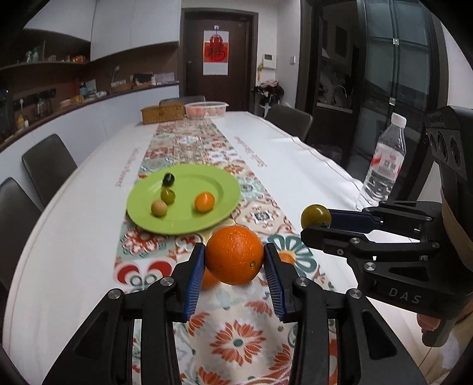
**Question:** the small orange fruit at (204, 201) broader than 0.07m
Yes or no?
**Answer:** No.

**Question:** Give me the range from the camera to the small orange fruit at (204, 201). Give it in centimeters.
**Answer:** 29.9cm.

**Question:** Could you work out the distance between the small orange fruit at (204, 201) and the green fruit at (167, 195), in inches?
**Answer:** 2.9in.

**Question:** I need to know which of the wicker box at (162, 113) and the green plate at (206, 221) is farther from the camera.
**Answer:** The wicker box.

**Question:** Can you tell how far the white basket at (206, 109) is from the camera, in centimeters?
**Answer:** 94.4cm.

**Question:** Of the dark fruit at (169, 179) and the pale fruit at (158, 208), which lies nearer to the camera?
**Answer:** The pale fruit.

